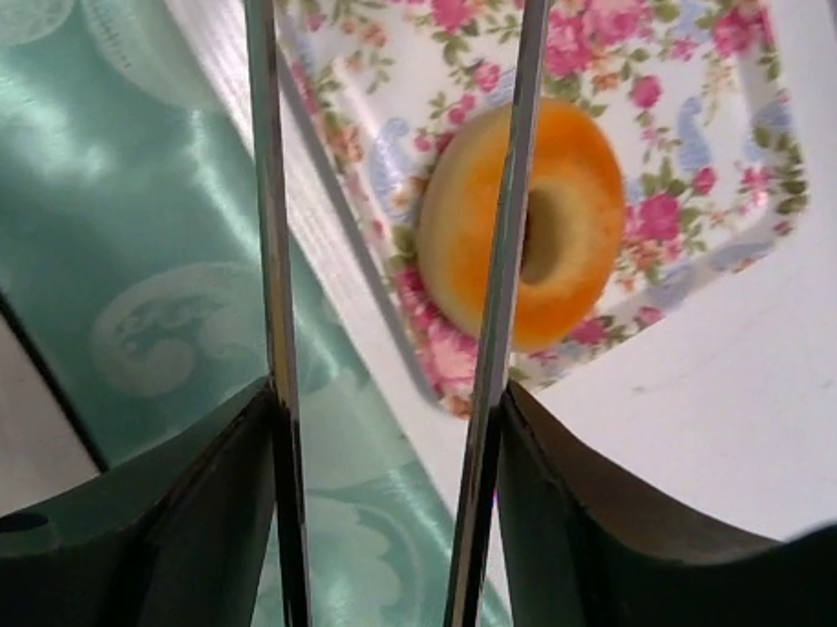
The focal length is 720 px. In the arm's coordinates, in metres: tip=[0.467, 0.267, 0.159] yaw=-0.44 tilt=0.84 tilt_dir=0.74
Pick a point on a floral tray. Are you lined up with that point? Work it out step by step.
Floral tray: at (691, 28)
Going straight down, the gripper lands at: (262, 316)
Error right in the picture ≈ 0.194 m
Error up in the picture ≈ 0.124 m
Picture right, in the arm's axes = (cos(yaw), sin(yaw)) = (cos(-0.44), sin(-0.44)) = (0.905, -0.426)
Picture up, in the arm's axes = (-sin(yaw), cos(yaw)) = (0.426, 0.905)
Move = error right × picture right + error up × picture up = 0.194 × (0.905, -0.426) + 0.124 × (0.426, 0.905) = (0.228, 0.030) m
New position = tip + move = (0.467, 0.267) + (0.228, 0.030) = (0.695, 0.297) m
Length of the move = √(0.228² + 0.030²) = 0.230 m
Lined up (within 0.02 m)? 0.230 ≥ 0.02, so no
